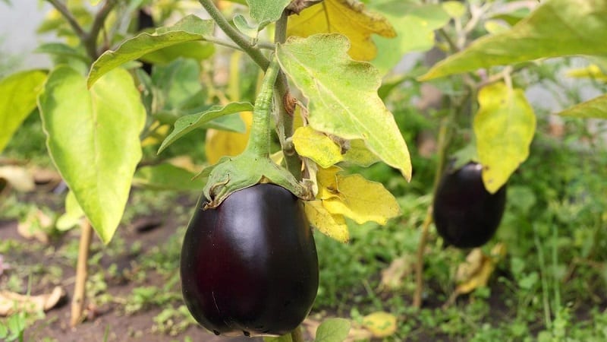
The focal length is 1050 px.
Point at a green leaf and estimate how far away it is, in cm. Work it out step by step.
Position in the image: (94, 140)
Opposite edges: (77, 72), (111, 238)
Size in pixels = sqrt((111 - 77)**2 + (238 - 72)**2) = 169 px
Physical size ~ 16.1 cm
Distance from the camera = focal length * physical size / size in pixels = 1050 * 16.1 / 169 = 100.0 cm
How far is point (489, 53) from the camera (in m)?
0.692
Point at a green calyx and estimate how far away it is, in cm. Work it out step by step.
Position in the image: (253, 155)
Opposite edges: (215, 207), (277, 62)
Size in pixels = sqrt((277 - 215)**2 + (207 - 62)**2) = 158 px
Physical size ~ 11.5 cm
Distance from the camera = focal length * physical size / size in pixels = 1050 * 11.5 / 158 = 76.4 cm
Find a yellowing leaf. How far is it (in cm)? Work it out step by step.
Position in the image: (344, 96)
Opposite edges: (290, 37), (410, 175)
Size in pixels = sqrt((410 - 290)**2 + (175 - 37)**2) = 183 px
Physical size ~ 12.8 cm
Distance from the camera = focal length * physical size / size in pixels = 1050 * 12.8 / 183 = 73.4 cm
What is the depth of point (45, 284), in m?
1.408
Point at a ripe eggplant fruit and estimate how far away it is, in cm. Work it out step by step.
Position in the image: (250, 263)
Opposite edges: (236, 334), (265, 184)
Size in pixels = sqrt((265 - 236)**2 + (334 - 184)**2) = 153 px
Physical size ~ 11.1 cm
Distance from the camera = focal length * physical size / size in pixels = 1050 * 11.1 / 153 = 76.2 cm
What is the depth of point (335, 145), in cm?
75.8
